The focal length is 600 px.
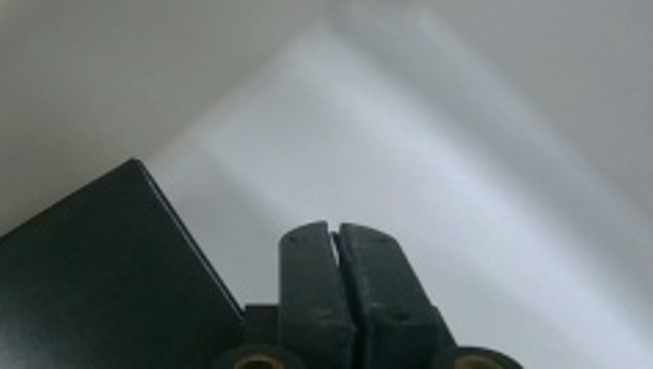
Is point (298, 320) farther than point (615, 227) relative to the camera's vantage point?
No

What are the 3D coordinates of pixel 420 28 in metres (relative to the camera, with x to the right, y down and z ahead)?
(0.026, -0.044, 0.178)

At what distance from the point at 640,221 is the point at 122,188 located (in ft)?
0.45

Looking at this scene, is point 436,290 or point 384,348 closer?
point 384,348

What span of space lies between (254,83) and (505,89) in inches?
2.78

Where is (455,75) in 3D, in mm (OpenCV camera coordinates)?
(36, -30, 176)

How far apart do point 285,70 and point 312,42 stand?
0.038ft

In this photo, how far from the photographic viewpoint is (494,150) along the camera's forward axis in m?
0.17

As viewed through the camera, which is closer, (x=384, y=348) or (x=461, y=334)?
(x=384, y=348)

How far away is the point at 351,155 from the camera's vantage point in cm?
16.6

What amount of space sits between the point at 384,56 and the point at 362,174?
0.04 m

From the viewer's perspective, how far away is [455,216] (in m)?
0.17

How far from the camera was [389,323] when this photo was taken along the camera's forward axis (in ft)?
0.25

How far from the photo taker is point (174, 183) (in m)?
0.16

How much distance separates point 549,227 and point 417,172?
39 millimetres

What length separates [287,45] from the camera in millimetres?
170

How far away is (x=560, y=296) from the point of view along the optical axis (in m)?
0.16

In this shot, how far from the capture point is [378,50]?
175mm

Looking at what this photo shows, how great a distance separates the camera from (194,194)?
157 mm

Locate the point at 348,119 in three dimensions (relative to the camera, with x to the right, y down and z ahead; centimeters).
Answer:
(0.6, -1.8, 16.9)
